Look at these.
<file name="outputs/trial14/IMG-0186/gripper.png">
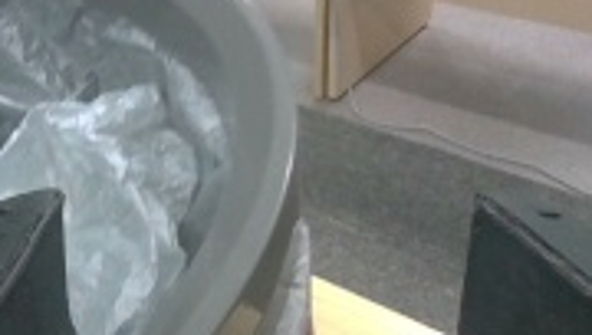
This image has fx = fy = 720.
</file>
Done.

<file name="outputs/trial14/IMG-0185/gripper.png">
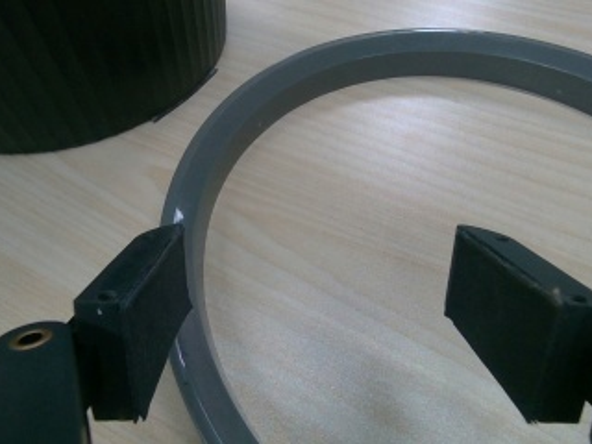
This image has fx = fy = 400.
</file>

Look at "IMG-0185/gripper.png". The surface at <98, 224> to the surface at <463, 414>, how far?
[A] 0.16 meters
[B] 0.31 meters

[A]

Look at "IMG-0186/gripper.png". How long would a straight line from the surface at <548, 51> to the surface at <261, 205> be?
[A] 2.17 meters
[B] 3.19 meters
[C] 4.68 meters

[A]

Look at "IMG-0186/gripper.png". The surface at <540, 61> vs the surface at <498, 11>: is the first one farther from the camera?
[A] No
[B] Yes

[B]

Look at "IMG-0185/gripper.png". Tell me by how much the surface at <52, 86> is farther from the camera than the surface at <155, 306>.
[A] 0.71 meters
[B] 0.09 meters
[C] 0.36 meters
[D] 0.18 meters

[B]

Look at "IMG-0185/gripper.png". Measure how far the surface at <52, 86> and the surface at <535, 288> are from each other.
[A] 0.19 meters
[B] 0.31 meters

[A]

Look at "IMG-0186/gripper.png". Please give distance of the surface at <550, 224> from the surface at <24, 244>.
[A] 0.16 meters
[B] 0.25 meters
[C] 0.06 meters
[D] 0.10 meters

[C]

